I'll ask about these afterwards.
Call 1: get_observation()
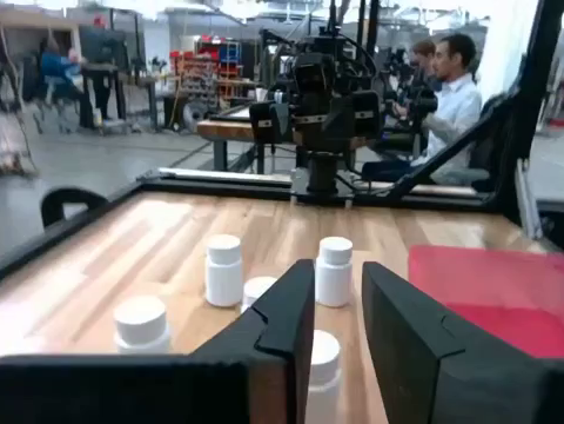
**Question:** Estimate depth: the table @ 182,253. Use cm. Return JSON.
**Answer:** {"value_cm": 54}

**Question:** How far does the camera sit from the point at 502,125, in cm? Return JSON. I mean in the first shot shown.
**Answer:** {"value_cm": 68}

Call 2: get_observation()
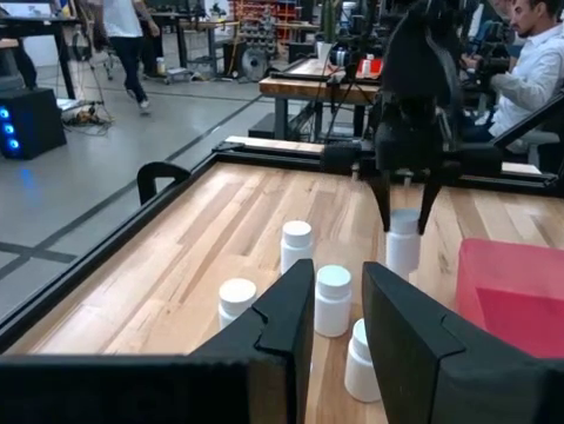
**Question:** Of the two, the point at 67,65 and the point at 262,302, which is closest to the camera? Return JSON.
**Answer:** {"value": "point at 262,302"}

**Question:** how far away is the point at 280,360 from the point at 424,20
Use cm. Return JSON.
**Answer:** {"value_cm": 31}

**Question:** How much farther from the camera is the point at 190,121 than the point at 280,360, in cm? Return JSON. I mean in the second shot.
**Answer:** {"value_cm": 400}

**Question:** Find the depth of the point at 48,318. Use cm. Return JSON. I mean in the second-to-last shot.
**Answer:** {"value_cm": 39}

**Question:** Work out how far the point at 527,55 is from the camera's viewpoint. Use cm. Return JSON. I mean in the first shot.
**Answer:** {"value_cm": 62}

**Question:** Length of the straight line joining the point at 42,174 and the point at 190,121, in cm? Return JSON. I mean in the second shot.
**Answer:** {"value_cm": 157}

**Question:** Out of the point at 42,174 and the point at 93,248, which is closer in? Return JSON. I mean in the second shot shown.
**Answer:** {"value": "point at 93,248"}

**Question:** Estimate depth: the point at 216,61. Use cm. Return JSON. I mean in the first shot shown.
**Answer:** {"value_cm": 464}

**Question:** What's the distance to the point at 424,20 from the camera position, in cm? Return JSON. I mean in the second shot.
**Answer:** {"value_cm": 29}

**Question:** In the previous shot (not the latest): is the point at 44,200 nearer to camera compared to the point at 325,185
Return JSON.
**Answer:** {"value": true}

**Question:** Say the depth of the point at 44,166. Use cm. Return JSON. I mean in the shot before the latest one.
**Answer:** {"value_cm": 367}

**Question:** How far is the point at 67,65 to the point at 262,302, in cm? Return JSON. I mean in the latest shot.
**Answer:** {"value_cm": 455}

